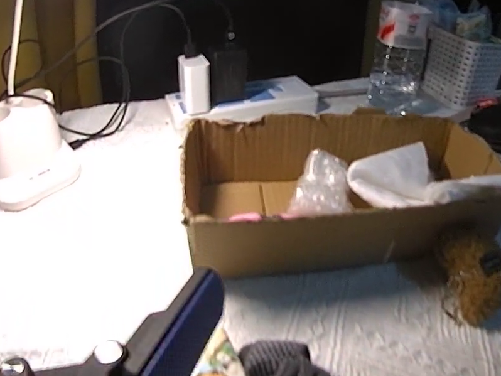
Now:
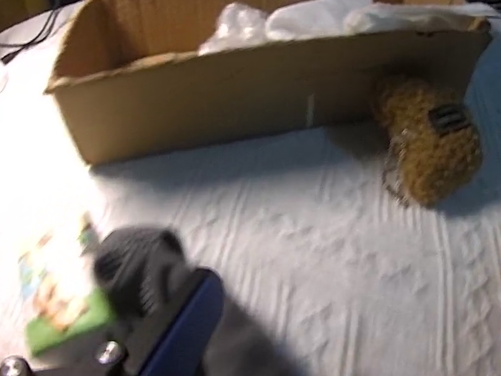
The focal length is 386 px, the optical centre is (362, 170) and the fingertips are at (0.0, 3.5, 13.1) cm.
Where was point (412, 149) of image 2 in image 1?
[467, 286]
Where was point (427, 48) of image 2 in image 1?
[480, 209]
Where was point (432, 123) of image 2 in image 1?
[481, 267]
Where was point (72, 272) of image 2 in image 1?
[226, 375]
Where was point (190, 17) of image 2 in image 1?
[276, 154]
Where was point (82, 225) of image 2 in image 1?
[223, 337]
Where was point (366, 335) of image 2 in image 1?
out of view
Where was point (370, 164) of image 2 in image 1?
[431, 293]
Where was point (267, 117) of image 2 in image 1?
[357, 256]
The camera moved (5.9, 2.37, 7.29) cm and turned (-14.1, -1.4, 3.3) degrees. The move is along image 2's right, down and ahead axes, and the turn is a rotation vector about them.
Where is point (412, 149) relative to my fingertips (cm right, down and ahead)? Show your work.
Same point in image 1: (467, 286)
Lens distortion: too large to triangulate
Estimated depth ≈ 19.8 cm
Right of the camera = (x - centre x) · depth / focal length = (412 - 362) · 19.8 / 386 = 2.6 cm
Down from the camera = (y - centre y) · depth / focal length = (149 - 170) · 19.8 / 386 = -1.1 cm
Offset = (right, down, depth) - fingertips = (2.6, -1.1, 19.8) - (0.0, 3.5, 13.1) = (2.6, -4.6, 6.7) cm
Is that point where the fingertips would close? no
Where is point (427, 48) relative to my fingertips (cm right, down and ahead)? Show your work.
Same point in image 1: (480, 209)
Lens distortion: small
With the camera's turn undone = (480, 209) rotated by (14.1, 1.4, -3.3) degrees = (491, 106)
Disparity in x = 491 - 427 = 64 px
Pixels from centre = 491 - 362 = 129 px
Depth = (focal length · move right - pixels from centre · move ahead) / disparity = (386 · 5.9 - 129 · 7.29) / 64 = (2277.4 - 940.41) / 64 = 1336.99 / 64 = 20.9 cm
Right of the camera ≈ 3.7 cm
Down from the camera ≈ -6.9 cm
Offset = (right, down, depth) - fingertips = (3.7, -6.9, 20.9) - (0.0, 3.5, 13.1) = (3.7, -10.4, 7.8) cm
Is that point where the fingertips would close? no
